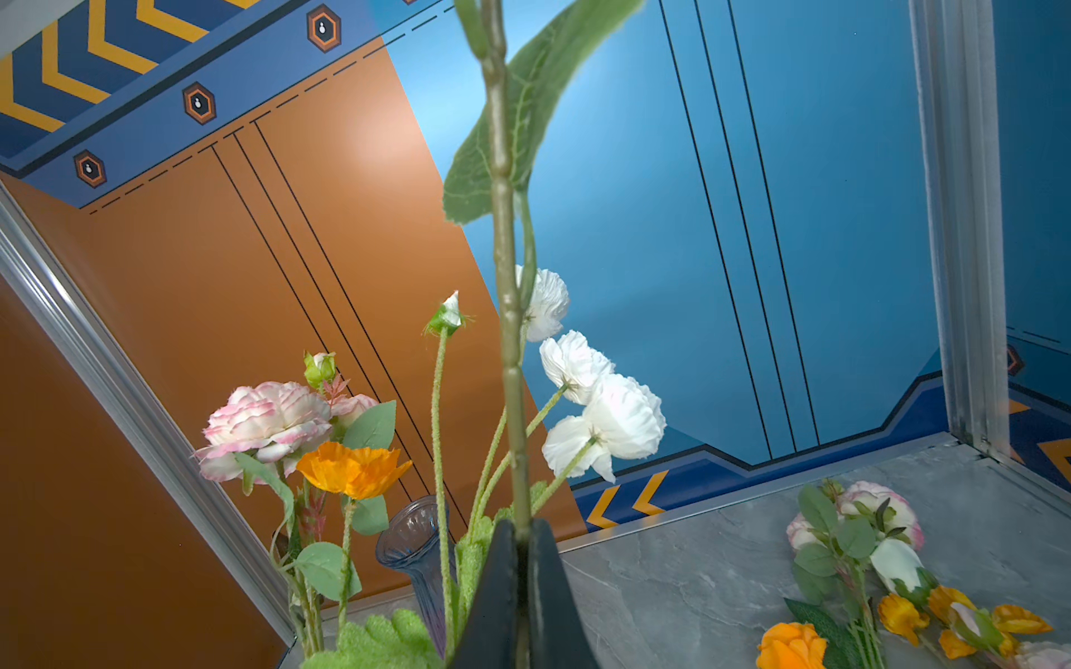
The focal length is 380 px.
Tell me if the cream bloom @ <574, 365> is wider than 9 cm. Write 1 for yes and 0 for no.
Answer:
0
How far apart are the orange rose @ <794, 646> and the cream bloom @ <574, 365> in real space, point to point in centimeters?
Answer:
About 38.9 cm apart.
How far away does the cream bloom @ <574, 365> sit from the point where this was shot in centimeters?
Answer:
Its depth is about 22.5 cm.
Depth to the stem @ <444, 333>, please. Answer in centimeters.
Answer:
23.0 cm, roughly.
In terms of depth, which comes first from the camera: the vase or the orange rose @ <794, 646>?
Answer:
The orange rose is closest.
